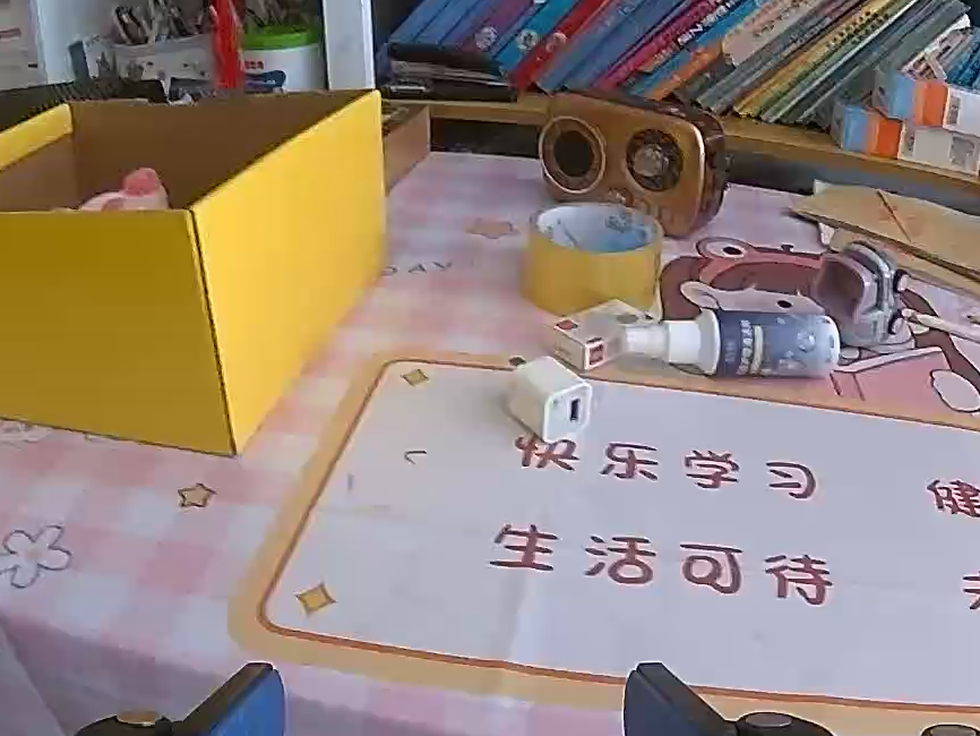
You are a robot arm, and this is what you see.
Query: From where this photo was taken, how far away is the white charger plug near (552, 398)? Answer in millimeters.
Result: Around 367 mm.
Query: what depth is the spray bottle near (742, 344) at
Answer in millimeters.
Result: Around 407 mm.
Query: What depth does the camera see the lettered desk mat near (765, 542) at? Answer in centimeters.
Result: Around 32.8 cm.
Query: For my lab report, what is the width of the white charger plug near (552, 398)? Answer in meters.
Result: Around 0.041 m.
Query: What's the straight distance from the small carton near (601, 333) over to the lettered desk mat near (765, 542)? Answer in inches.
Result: Around 6.1 in.
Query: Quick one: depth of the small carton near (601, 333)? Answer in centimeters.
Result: Around 43.2 cm.
